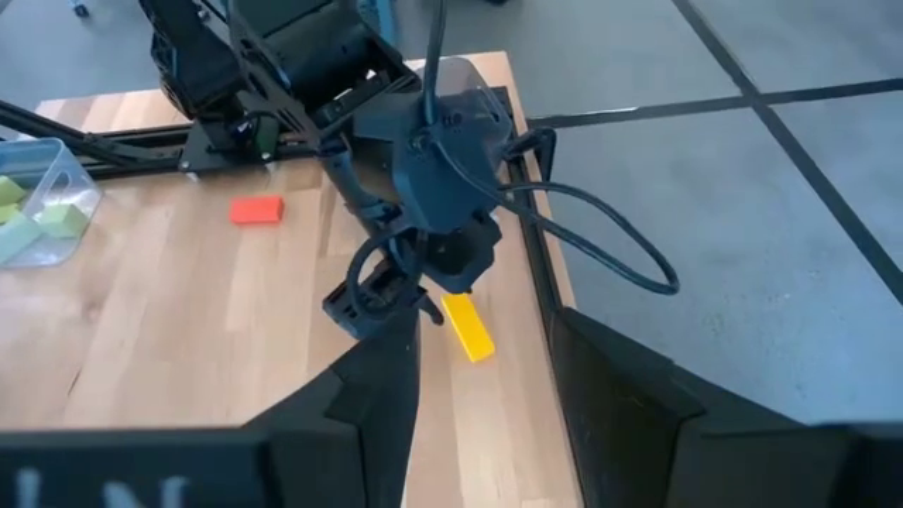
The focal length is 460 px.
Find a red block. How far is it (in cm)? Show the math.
Location: (256, 210)
Edge pixels: (230, 210), (282, 210)
Size in pixels = 282 - 230 = 52 px
True size ~ 6.7 cm
Depth = focal length * true size / size in pixels = 460 * 6.7 / 52 = 59.3 cm
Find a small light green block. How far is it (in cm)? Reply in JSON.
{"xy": [64, 220], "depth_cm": 54.7}
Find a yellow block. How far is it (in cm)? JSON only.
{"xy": [462, 315], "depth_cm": 46.7}
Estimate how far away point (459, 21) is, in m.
2.058
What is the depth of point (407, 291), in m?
0.366
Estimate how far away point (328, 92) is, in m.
0.286
